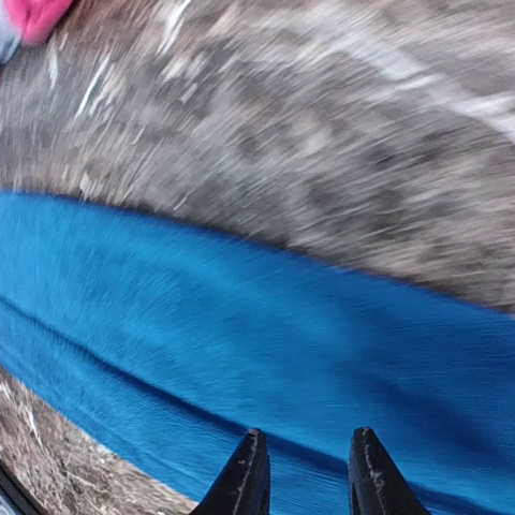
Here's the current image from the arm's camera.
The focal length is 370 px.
Input: Say whether the arm needs to shift left or right to align with the pink towel at 34,18.
Output: Left.
Input: How far forward must the end effector still travel before its fingertips come level with the pink towel at 34,18?
Output: 0.178 m.
Input: My hand camera: how far up or down to the pink towel at 34,18 from my aim?
Output: Up by 0.171 m.
